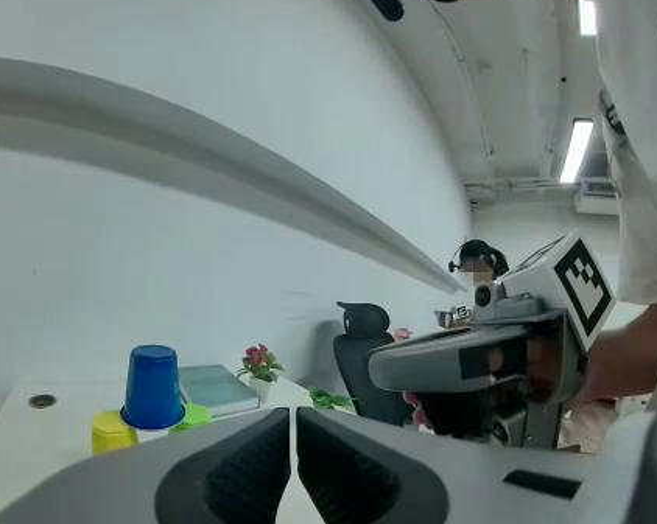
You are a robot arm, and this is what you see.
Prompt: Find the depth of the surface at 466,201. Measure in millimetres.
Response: 3718 mm.

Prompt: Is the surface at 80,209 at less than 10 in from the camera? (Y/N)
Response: N.

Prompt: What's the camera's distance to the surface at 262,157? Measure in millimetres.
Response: 708 mm.

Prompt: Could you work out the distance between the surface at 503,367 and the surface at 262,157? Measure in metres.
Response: 0.774 m.

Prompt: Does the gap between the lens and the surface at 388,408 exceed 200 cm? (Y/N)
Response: N.

